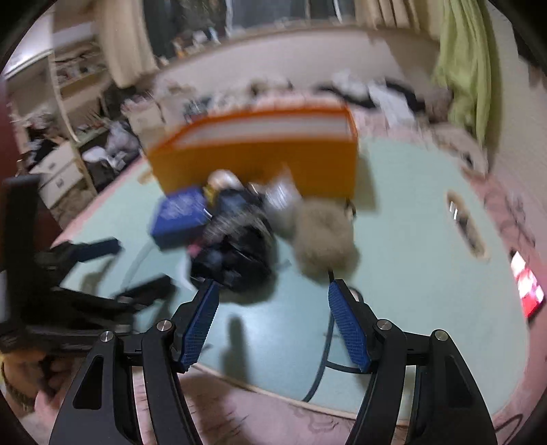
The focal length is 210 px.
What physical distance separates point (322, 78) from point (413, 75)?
58.8 centimetres

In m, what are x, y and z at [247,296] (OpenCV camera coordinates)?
(-0.018, 0.048, 0.147)

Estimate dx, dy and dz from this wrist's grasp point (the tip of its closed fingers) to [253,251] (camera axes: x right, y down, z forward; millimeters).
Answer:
(-13, -23, 2)

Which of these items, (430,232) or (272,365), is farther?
(430,232)

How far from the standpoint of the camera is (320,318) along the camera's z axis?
0.128m

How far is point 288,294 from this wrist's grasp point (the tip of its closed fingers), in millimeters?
20

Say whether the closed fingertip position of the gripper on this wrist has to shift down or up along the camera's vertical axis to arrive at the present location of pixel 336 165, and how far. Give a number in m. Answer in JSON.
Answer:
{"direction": "up", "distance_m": 0.091}

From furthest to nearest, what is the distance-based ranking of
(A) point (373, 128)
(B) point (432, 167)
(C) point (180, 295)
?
(A) point (373, 128)
(B) point (432, 167)
(C) point (180, 295)

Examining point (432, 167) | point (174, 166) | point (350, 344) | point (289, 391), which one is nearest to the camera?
point (350, 344)

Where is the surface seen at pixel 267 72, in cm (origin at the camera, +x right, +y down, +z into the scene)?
(-3.0, -102.7, 110.0)

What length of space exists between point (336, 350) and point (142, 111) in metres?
1.664

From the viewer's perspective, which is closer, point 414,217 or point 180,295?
point 180,295

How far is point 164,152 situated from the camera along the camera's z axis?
195mm

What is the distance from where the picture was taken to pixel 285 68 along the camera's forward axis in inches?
41.30

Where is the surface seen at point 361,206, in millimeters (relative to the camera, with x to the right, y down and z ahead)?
(89, -23, 197)

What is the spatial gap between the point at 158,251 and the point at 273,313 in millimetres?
135

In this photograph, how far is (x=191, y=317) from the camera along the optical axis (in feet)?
0.245

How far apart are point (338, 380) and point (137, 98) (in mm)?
2122

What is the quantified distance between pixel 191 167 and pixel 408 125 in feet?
3.061

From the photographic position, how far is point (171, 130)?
1.248 m

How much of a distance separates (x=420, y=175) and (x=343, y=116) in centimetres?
13.0

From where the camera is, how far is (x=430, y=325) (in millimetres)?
104

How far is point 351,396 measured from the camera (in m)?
0.086

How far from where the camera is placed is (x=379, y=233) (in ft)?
0.555

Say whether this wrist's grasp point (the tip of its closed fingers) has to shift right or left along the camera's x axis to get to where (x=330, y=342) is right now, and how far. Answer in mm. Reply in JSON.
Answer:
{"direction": "right", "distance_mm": 35}

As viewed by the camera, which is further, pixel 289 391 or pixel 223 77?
pixel 223 77

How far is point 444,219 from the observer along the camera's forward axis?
165 millimetres
